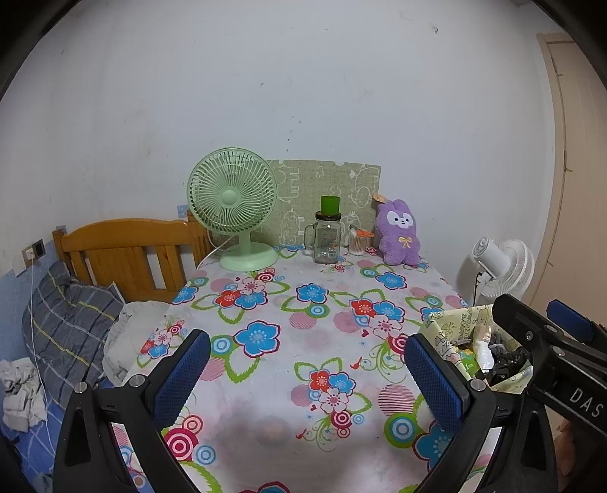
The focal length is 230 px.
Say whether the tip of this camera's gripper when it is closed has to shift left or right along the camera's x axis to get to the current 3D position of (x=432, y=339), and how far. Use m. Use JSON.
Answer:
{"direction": "right", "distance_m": 0.175}

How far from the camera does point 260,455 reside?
0.206m

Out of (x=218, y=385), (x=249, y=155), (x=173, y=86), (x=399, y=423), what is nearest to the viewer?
(x=399, y=423)

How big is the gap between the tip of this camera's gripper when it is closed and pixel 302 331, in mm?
298

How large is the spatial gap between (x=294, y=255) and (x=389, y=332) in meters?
0.394

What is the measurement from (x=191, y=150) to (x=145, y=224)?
30.9 centimetres

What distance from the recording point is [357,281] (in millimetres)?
583

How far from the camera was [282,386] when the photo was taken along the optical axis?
0.306 m

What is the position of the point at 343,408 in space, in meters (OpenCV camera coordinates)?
(0.050, 0.195, 0.273)

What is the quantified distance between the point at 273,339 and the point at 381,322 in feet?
0.690

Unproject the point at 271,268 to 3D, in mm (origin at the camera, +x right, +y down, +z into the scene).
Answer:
(-95, 9, 636)

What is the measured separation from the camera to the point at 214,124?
1.963 ft

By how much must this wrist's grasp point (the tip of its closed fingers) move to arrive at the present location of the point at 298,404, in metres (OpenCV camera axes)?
(-0.010, 0.155, 0.149)

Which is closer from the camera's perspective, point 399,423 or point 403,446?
point 403,446

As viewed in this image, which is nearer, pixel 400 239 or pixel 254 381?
pixel 254 381

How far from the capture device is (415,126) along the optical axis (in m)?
0.624

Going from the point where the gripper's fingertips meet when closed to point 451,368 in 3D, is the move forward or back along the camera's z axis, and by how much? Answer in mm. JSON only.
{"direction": "back", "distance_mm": 55}

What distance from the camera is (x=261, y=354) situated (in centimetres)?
36.2

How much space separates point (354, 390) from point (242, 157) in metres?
0.494

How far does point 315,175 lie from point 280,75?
1.167ft

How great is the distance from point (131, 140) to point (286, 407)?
0.933m

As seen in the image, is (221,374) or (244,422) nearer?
(244,422)

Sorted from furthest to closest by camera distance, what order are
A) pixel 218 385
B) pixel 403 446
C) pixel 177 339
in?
pixel 177 339 → pixel 218 385 → pixel 403 446

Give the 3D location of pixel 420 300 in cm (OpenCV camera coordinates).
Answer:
(27.0, 8.4, 50.2)

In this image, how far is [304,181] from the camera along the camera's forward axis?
70.4 centimetres

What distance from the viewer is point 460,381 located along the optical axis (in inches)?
2.59

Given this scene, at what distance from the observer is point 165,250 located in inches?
29.09
